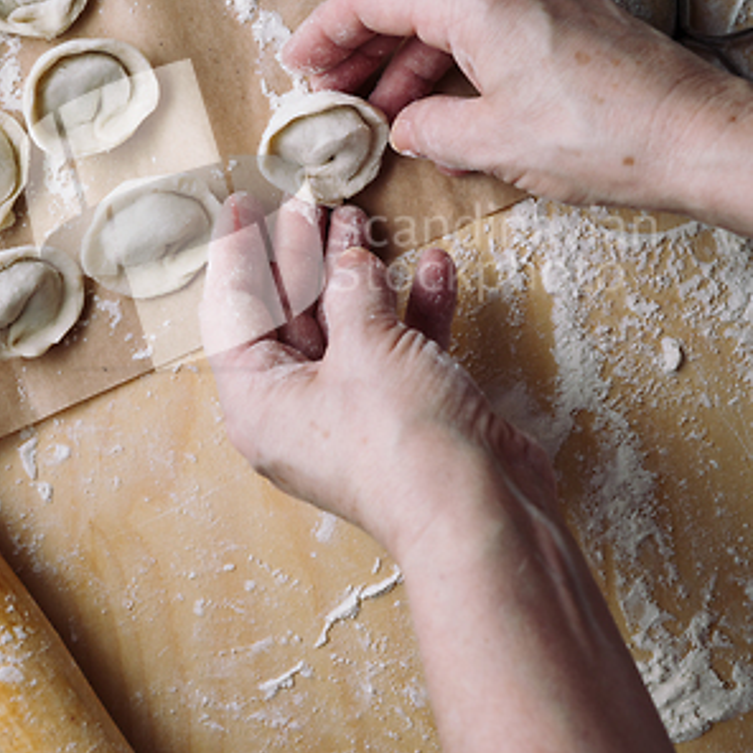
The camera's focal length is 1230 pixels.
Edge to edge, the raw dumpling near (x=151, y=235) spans 1.5 in.
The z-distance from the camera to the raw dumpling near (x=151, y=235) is 15.3 in.
